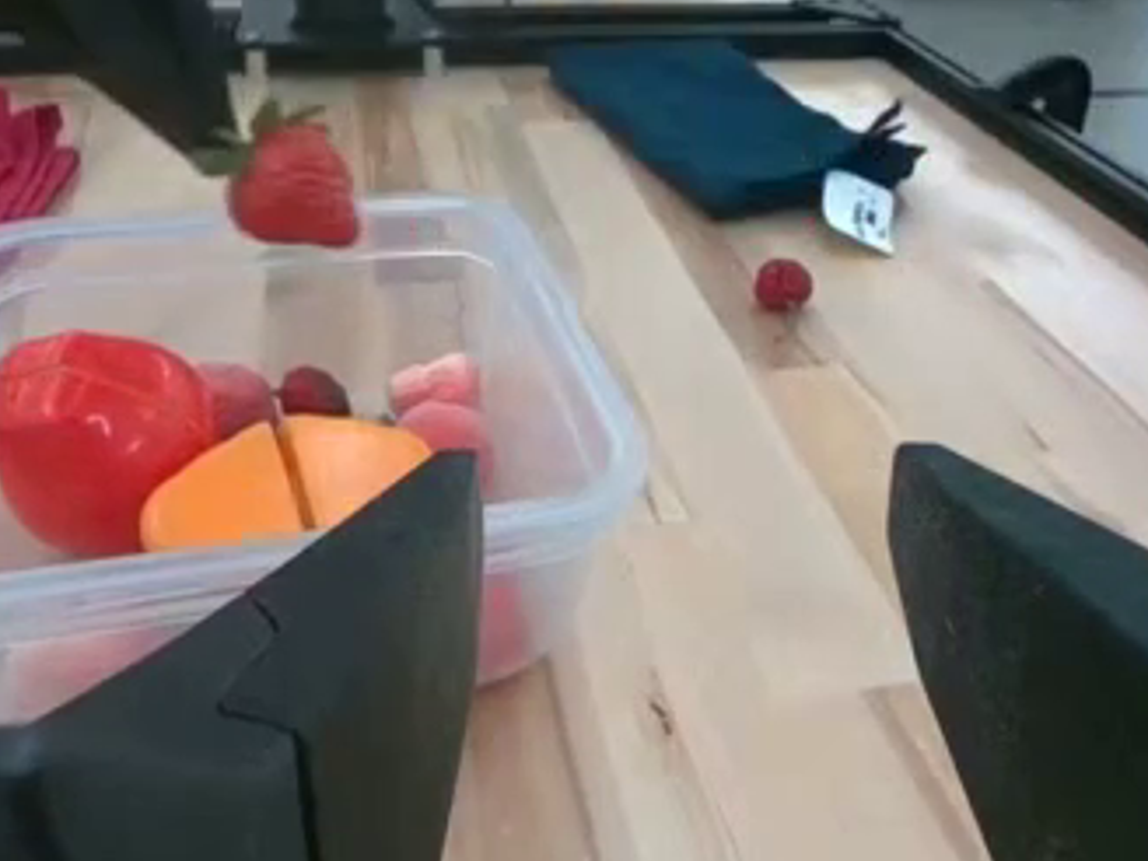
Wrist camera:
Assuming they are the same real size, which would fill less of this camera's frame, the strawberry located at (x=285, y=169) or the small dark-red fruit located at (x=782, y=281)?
The small dark-red fruit.
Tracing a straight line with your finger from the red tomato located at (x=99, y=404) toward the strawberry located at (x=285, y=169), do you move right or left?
Right.
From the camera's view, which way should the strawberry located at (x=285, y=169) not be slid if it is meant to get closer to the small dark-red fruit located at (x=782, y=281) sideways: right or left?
Left.
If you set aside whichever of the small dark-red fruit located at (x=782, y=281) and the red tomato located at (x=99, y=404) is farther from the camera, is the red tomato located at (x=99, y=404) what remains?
Yes.
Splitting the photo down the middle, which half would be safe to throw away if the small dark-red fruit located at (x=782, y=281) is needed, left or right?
Left.
